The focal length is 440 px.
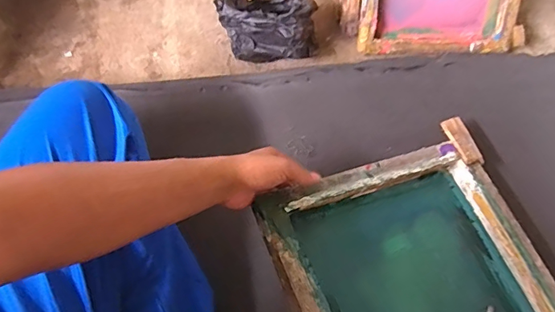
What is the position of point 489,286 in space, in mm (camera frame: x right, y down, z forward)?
(294, 180, 621)

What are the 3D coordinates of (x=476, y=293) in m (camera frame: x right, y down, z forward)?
(0.272, 0.187, 0.611)

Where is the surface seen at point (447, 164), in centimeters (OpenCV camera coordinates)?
(25.9, 1.3, 67.5)

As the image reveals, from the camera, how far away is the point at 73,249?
1.284ft

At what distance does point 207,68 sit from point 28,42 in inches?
14.60

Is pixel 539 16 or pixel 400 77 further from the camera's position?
pixel 539 16

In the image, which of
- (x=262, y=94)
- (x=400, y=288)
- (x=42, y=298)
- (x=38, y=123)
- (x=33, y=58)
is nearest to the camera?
(x=42, y=298)

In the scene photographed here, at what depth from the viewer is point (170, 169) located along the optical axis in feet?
1.537

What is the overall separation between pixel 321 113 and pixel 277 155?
0.684ft

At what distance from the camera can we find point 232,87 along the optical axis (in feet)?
2.469

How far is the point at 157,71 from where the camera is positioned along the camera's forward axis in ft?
2.781

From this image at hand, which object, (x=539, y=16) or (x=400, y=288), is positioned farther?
(x=539, y=16)

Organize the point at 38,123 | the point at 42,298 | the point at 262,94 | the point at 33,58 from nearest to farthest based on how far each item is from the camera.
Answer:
the point at 42,298 < the point at 38,123 < the point at 262,94 < the point at 33,58

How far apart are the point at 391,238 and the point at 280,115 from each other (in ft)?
0.870

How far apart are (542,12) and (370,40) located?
1.250ft

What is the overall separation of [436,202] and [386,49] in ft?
1.081

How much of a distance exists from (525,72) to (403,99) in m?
0.211

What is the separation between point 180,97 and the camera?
74.8 cm

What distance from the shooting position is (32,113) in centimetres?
54.5

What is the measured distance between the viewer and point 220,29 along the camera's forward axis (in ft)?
2.932

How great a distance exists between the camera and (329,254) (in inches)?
23.57

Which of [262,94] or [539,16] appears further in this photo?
[539,16]

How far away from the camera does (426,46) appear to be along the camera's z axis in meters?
0.854
